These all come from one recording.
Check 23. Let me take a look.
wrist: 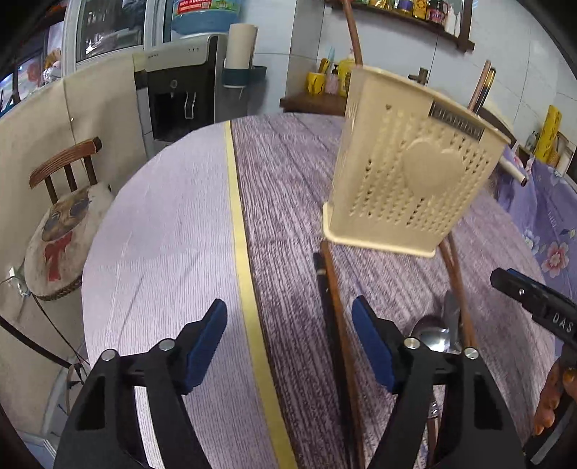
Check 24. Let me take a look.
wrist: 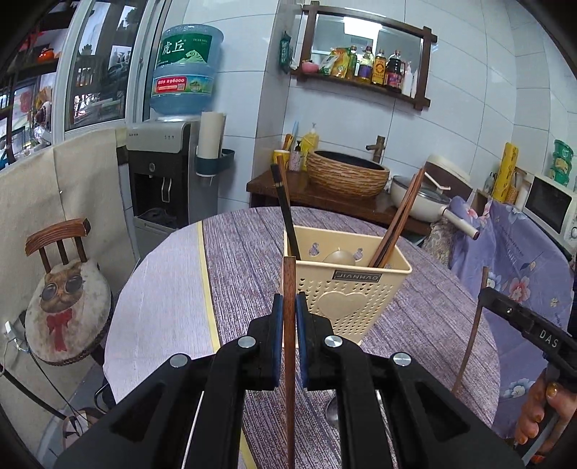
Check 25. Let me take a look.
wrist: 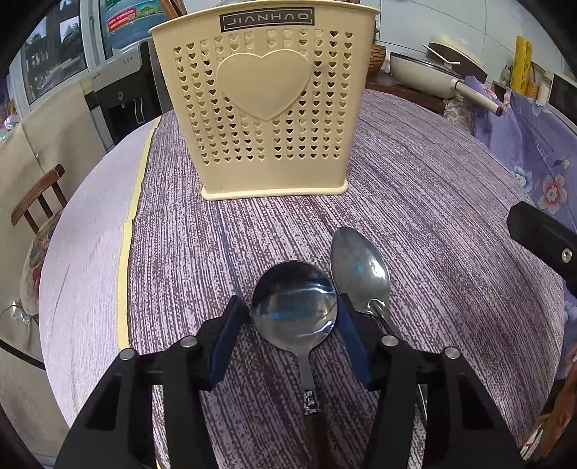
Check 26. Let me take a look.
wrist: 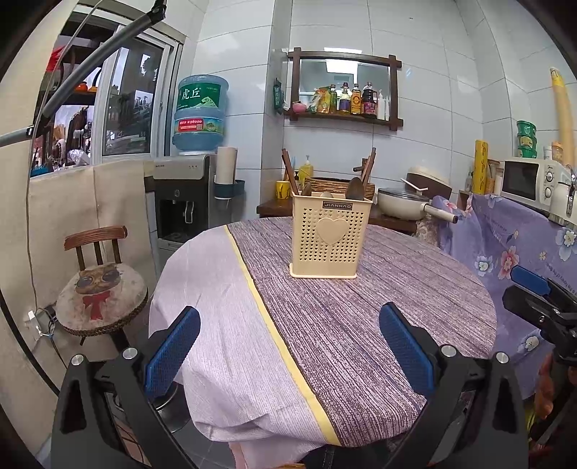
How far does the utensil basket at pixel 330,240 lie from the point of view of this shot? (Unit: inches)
It's 15.3 inches away.
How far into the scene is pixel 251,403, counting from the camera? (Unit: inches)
6.7 inches, roughly.
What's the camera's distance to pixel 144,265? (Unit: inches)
Approximately 37.1 inches.
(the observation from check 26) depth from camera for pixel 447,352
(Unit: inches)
The depth is 2.4 inches.
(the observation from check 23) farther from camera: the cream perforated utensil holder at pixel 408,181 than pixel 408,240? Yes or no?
no
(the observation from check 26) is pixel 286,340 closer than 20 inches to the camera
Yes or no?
yes
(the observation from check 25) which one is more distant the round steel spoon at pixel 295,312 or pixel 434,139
Probably pixel 434,139.
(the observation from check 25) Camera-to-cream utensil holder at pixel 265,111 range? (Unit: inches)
Around 4.9 inches.
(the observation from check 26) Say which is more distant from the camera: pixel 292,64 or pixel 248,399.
I think pixel 292,64.
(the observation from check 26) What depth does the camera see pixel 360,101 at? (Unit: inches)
Around 43.7 inches.
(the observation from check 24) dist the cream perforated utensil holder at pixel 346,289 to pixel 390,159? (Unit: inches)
My estimate is 44.7 inches.
